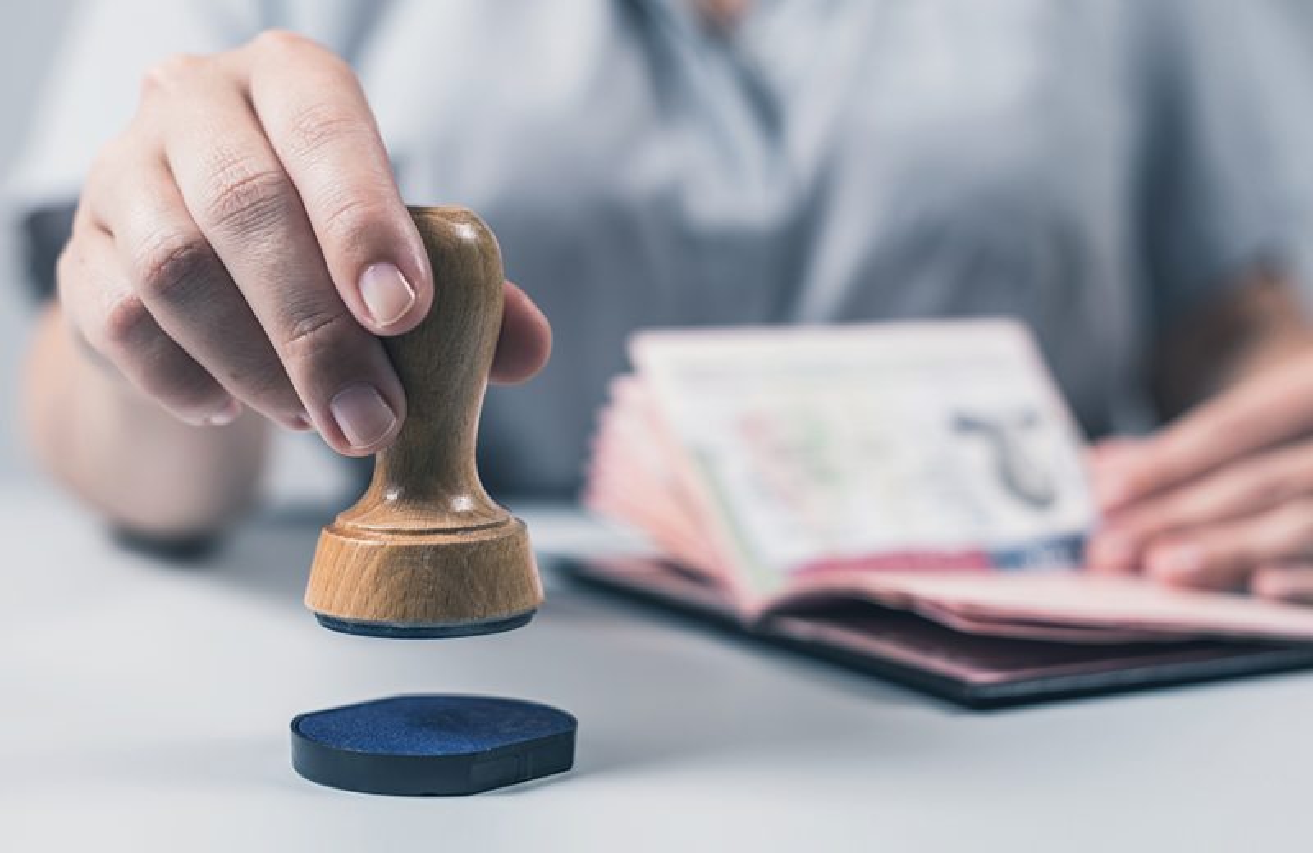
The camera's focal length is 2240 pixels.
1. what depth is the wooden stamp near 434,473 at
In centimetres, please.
47.2
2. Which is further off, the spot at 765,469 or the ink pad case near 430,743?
spot at 765,469
